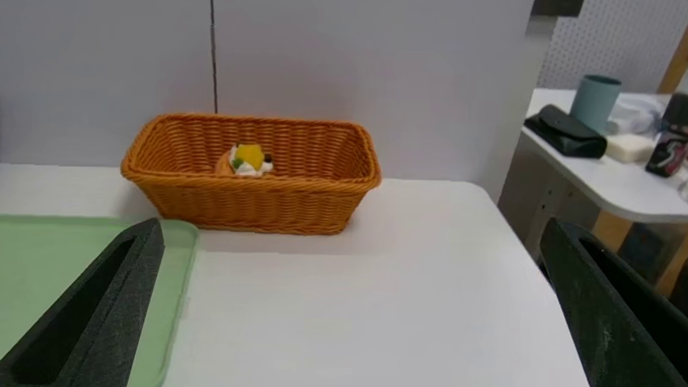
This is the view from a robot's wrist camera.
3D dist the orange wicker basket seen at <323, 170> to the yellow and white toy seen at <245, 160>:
13.3 cm
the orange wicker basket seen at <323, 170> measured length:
28.3 cm
